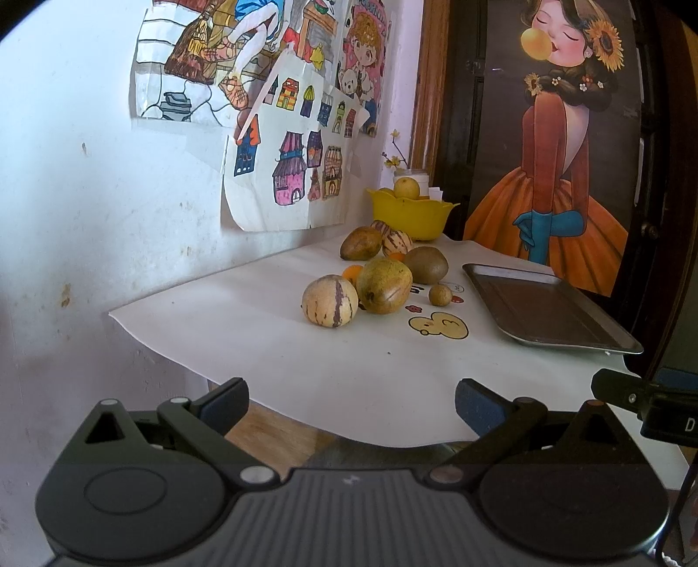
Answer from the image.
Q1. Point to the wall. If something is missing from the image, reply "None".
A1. (87, 196)

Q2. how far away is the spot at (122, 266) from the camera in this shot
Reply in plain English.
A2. From the viewpoint of this photo, the spot at (122, 266) is 0.243 m away.

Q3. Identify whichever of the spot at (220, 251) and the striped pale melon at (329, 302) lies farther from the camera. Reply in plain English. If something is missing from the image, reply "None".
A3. Measured from the camera, the farther of the spot at (220, 251) and the striped pale melon at (329, 302) is the spot at (220, 251).

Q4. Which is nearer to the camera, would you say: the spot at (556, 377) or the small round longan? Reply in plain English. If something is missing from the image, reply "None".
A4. In the depth comparison of the spot at (556, 377) and the small round longan, the closer one is the spot at (556, 377).

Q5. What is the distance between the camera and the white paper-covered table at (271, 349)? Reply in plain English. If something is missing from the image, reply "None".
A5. From the lens, the white paper-covered table at (271, 349) is about 0.236 m away.

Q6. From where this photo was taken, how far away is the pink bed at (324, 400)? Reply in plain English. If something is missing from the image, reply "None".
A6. None

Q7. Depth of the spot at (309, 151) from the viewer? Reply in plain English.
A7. Measured from the camera, the spot at (309, 151) is 0.467 m away.

